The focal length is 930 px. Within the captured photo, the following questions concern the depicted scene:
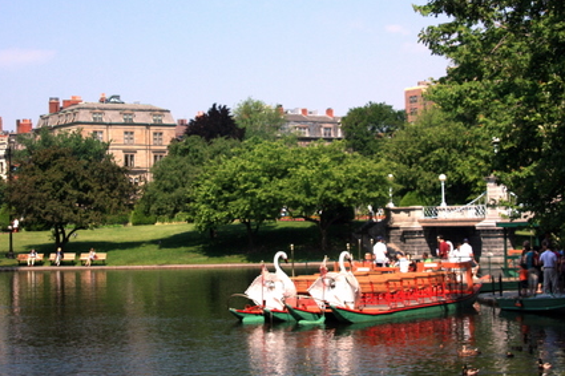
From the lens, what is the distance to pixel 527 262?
3232 centimetres

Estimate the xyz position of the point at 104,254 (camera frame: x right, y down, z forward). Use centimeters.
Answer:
(-1314, 490, 6900)

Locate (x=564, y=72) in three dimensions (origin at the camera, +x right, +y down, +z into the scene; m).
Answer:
(5.87, -2.41, 19.46)

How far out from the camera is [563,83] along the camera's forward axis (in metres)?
17.7

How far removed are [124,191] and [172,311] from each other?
132ft

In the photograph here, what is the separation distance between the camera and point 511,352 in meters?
21.1

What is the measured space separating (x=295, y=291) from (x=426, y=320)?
4159mm

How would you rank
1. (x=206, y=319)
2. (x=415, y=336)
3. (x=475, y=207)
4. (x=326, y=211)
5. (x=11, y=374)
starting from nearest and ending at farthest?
1. (x=11, y=374)
2. (x=415, y=336)
3. (x=206, y=319)
4. (x=475, y=207)
5. (x=326, y=211)

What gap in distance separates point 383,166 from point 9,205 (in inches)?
1108

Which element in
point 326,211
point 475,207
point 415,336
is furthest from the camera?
point 326,211

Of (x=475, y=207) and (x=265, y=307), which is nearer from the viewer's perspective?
(x=265, y=307)

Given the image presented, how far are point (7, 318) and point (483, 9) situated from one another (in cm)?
2030

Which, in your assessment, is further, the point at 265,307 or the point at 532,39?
the point at 265,307

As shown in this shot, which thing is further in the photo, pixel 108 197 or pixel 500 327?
pixel 108 197

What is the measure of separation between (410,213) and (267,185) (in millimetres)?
11253

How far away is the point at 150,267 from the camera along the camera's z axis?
211ft

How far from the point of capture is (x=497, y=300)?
102 ft

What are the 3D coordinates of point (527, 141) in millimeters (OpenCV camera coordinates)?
(6542, -1246, 25044)

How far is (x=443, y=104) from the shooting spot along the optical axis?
3436 centimetres

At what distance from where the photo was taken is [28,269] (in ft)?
211

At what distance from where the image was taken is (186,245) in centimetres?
7405

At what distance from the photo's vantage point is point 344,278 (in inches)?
1116

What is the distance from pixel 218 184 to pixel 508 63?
45107 mm
